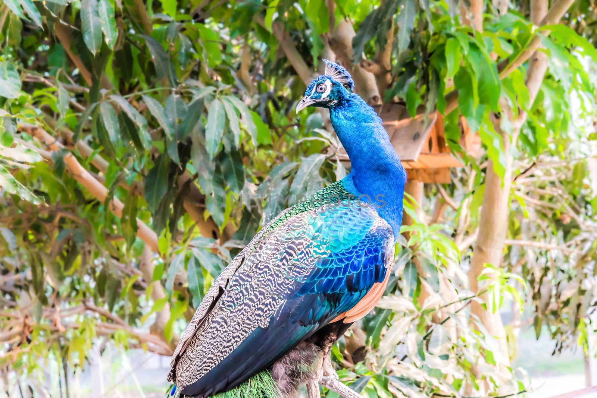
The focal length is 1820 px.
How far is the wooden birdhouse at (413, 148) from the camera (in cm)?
394.3
